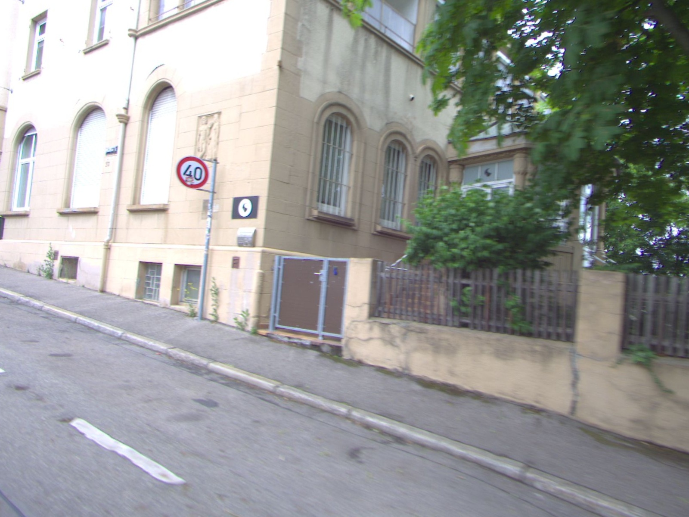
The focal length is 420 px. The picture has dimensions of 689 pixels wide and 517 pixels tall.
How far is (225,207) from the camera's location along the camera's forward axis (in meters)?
8.41

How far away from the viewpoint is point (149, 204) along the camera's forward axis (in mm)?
10265

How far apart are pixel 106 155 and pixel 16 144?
573cm

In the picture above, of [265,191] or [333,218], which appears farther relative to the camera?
[333,218]

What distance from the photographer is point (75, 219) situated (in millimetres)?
11827

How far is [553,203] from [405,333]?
2.48 m

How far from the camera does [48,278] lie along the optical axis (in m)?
12.1

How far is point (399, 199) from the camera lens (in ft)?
34.0

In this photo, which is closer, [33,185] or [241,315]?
[241,315]

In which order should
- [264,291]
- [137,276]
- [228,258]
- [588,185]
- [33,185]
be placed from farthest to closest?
[33,185], [137,276], [228,258], [264,291], [588,185]

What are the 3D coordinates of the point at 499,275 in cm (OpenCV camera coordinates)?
(196, 20, 522)

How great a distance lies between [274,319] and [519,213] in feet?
14.7

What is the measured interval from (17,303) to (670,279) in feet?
37.5

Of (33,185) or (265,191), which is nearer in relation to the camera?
(265,191)

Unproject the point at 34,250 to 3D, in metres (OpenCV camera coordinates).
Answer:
(-8.87, -0.21, 12.89)

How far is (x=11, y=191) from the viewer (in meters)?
14.8

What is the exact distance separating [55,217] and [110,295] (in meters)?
3.98

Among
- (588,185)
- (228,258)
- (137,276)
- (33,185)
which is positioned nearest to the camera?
(588,185)

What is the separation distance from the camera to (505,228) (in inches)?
199

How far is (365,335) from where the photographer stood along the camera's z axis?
624 centimetres

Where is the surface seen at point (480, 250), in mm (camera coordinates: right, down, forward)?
(1687, -97, 5163)

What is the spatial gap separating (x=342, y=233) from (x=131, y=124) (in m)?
5.95

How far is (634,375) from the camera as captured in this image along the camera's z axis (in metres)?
4.21
